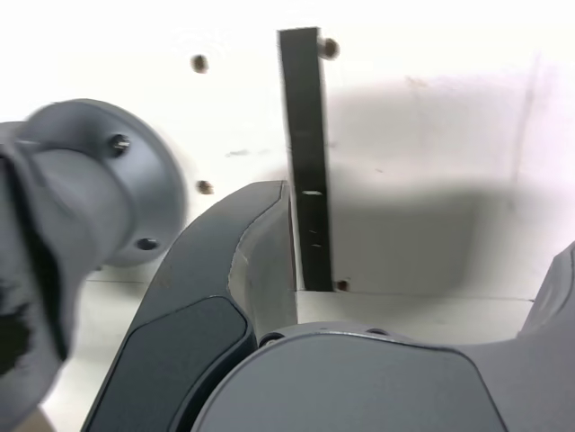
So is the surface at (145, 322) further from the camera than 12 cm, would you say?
Nope
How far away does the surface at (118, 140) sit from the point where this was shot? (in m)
~0.184 m
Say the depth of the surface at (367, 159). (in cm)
~18.1 cm
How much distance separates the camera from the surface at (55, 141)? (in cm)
~18.2 cm
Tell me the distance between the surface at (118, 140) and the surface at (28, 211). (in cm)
~6.5 cm
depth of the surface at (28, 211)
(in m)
~0.132 m
